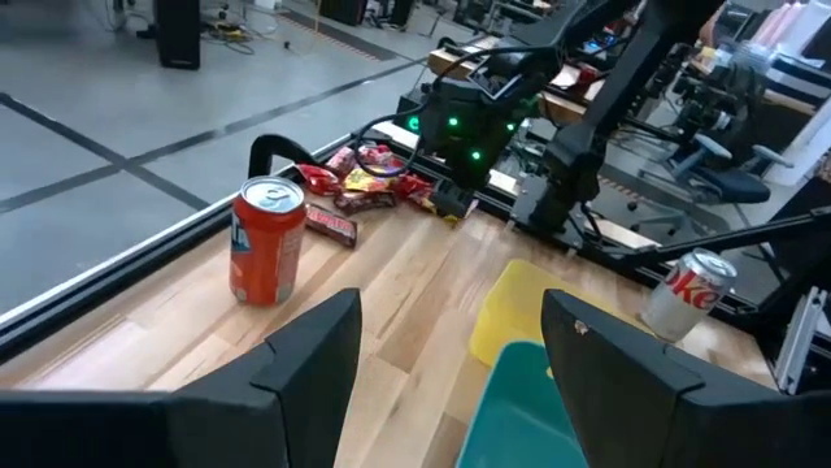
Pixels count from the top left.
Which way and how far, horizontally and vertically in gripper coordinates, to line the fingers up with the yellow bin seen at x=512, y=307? Right: 9.6cm / down: 18.4cm
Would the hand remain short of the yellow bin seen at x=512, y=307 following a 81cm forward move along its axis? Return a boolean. False
